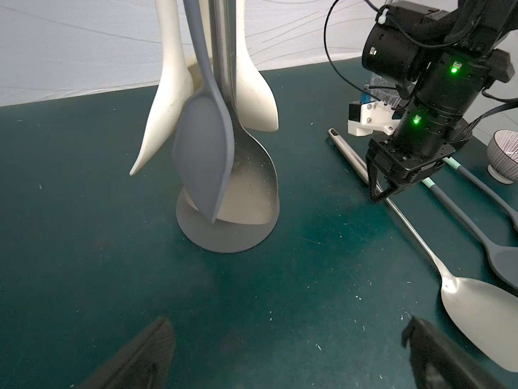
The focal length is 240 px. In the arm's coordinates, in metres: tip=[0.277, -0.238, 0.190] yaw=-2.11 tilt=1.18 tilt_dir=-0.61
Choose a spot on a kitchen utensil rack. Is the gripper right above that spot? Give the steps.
Kitchen utensil rack: pixel (225, 237)
Going straight down, the gripper lands at: (261, 381)
Gap right in the picture ≈ -0.056 m
Gap up in the picture ≈ 0.137 m
Picture right, in the arm's axes = (cos(yaw), sin(yaw)) = (cos(-2.11), sin(-2.11)) = (-0.513, -0.858)
Picture up, in the arm's axes = (-sin(yaw), cos(yaw)) = (0.858, -0.513)
Move = gap right * picture right + gap up * picture up = -0.056 * (-0.513, -0.858) + 0.137 * (0.858, -0.513) = (0.146, -0.022) m
Goal = tip + move = (0.277, -0.238) + (0.146, -0.022) = (0.423, -0.260) m
Distance to move = sqrt(0.146^2 + (-0.022)^2) = 0.148 m
Lined up (within 0.02 m)? 0.148 >= 0.02, so no
